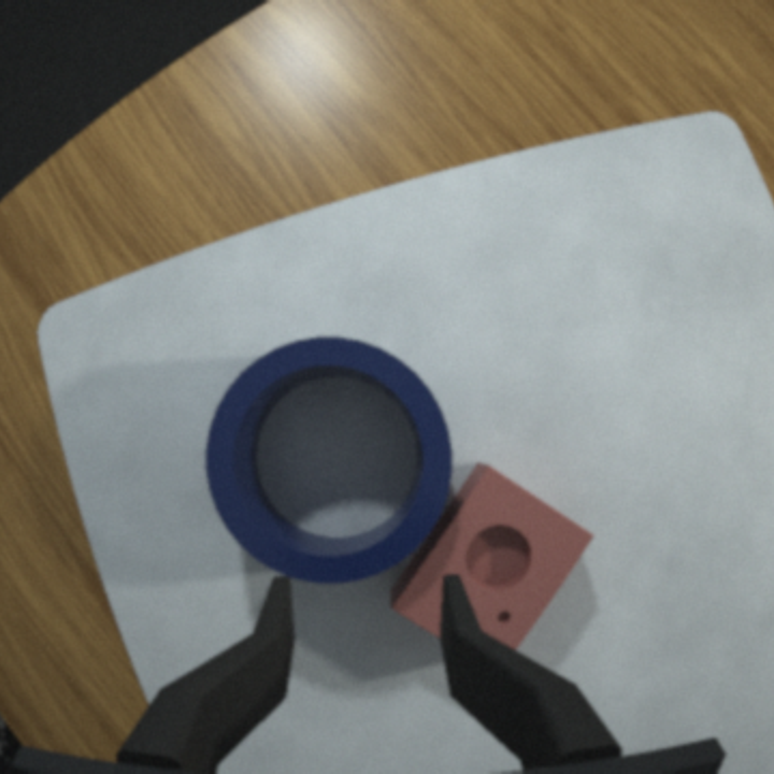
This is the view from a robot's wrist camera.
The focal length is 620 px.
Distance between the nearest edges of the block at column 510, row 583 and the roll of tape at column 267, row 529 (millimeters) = 7 mm
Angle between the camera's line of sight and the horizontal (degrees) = 85°
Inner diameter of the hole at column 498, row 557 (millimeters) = 29 mm
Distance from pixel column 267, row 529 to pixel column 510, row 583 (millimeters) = 107 mm
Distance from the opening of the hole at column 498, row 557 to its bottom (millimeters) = 9 mm
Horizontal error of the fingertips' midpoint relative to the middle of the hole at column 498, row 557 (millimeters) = 54 mm
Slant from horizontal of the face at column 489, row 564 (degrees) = 0°
